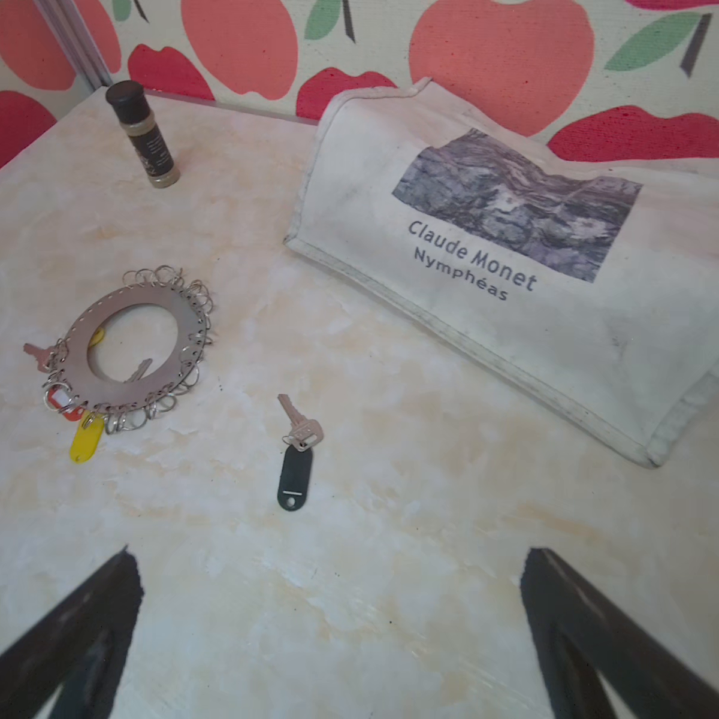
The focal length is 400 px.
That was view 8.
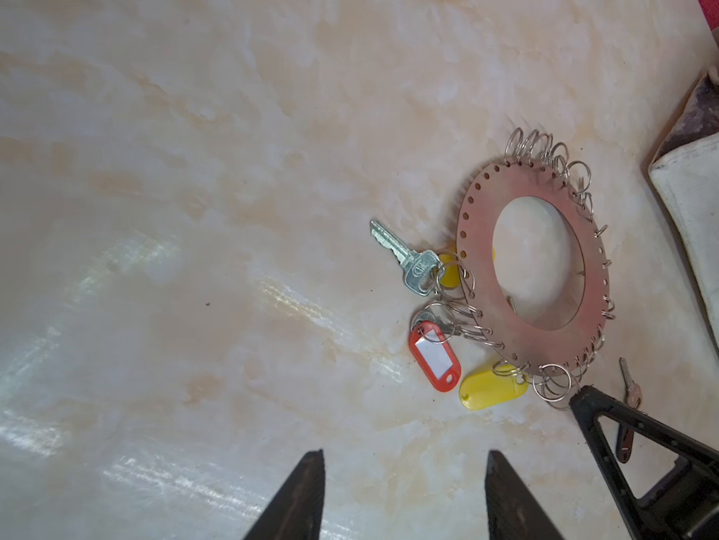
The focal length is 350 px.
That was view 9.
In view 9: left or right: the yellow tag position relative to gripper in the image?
Right.
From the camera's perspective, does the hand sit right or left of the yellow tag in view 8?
Right.
